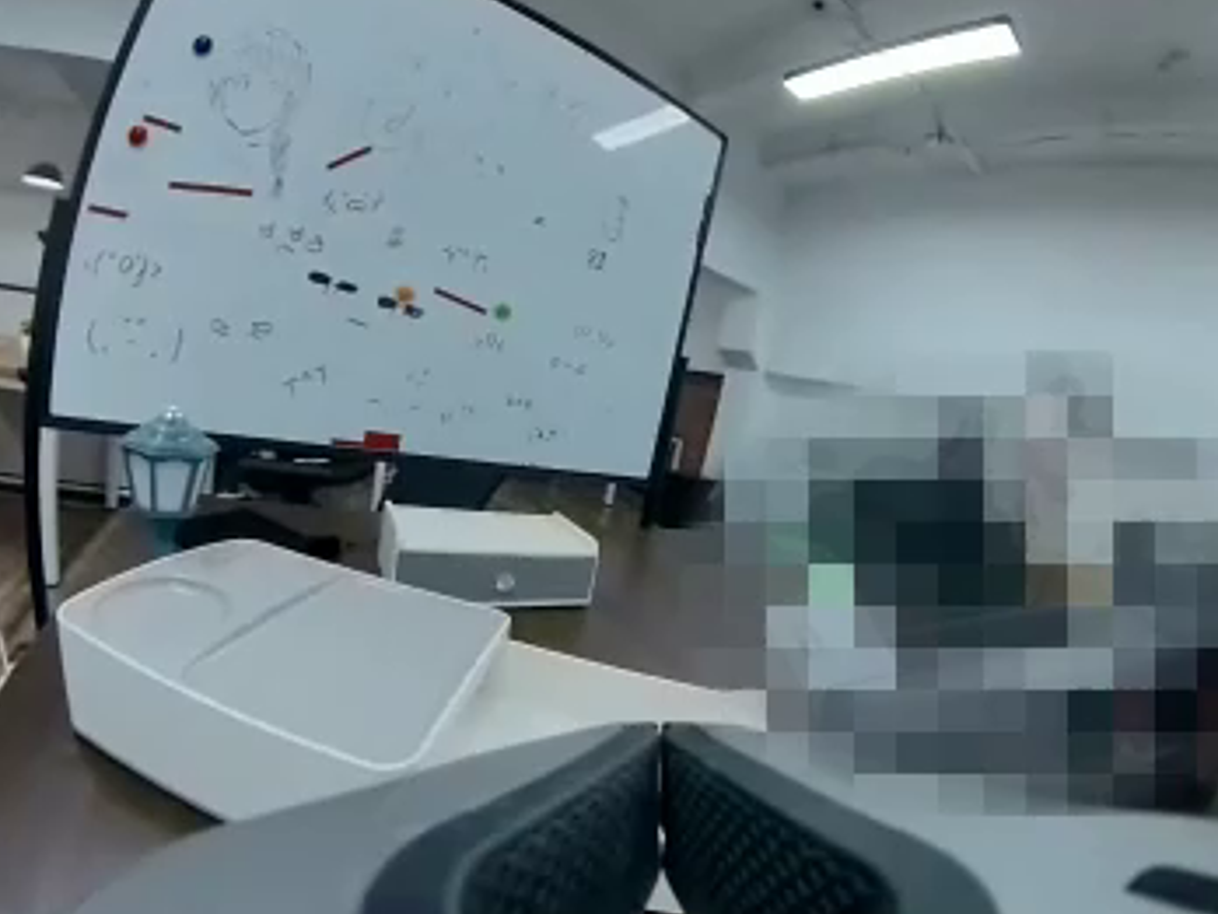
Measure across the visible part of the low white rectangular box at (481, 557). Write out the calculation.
Actual size ≈ 25.8 cm
Edge pixels: (379, 553), (596, 563)
Apparent size = √((596 − 379)² + (563 − 553)²) = 217 px
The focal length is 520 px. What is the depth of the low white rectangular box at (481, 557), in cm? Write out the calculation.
Distance from the camera = focal length × actual size ÷ apparent size = 520 × 25.8 ÷ 217 = 61.8 cm
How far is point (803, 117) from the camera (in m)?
3.423
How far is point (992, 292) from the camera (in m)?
2.943
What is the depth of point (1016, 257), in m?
2.831
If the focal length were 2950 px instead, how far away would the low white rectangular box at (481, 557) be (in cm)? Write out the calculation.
Distance from the camera = focal length × actual size ÷ apparent size = 2950 × 25.8 ÷ 217 = 350.7 cm
